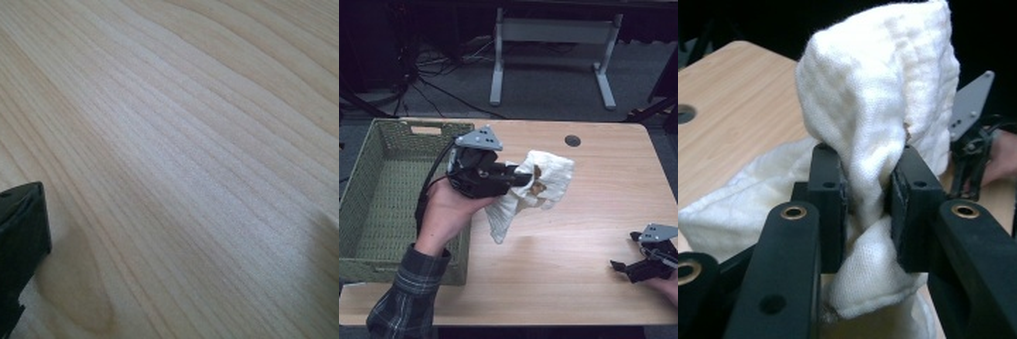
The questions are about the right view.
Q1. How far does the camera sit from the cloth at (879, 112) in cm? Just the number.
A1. 9.4

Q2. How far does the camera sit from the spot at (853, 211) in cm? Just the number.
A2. 10.1

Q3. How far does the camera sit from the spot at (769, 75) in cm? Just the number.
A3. 59.4

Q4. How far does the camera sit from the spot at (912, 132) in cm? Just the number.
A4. 11.1

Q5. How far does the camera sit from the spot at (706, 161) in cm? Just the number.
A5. 41.8

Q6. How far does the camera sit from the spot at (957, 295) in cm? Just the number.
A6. 7.4

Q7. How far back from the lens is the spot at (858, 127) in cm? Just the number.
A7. 9.5

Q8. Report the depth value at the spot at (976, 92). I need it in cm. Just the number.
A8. 37.6

